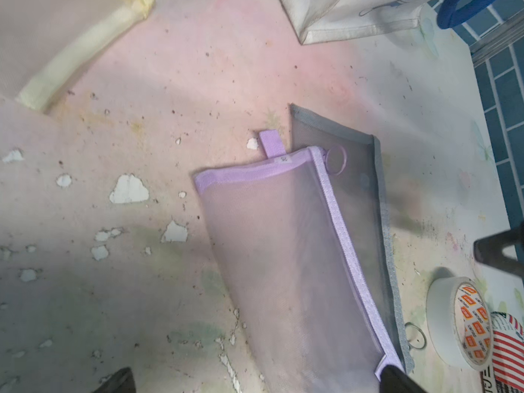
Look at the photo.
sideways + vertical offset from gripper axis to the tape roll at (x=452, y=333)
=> 19.9 cm to the right; 11.8 cm down.
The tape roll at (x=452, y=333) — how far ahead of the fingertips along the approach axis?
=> ~12.0 cm.
